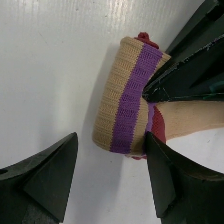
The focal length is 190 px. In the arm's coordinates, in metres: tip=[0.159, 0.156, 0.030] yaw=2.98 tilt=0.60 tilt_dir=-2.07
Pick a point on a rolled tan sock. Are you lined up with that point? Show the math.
Rolled tan sock: at (125, 90)
Spot straight below the gripper: (111, 136)
Offset right in the image ≈ 0.010 m
Offset up in the image ≈ 0.038 m
Image right, in the arm's axes = (cos(yaw), sin(yaw)) = (cos(2.98), sin(2.98)) = (-0.987, 0.161)
Image up, in the arm's axes = (-sin(yaw), cos(yaw)) = (-0.161, -0.987)
Move = offset right × image right + offset up × image up = 0.010 × (-0.987, 0.161) + 0.038 × (-0.161, -0.987) = (-0.016, -0.036) m
Target = tip + move = (0.159, 0.156) + (-0.016, -0.036) = (0.143, 0.120) m
Distance to move = √((-0.016)² + (-0.036)²) = 0.039 m
Lined up (within 0.02 m)? 0.039 ≥ 0.02, so no
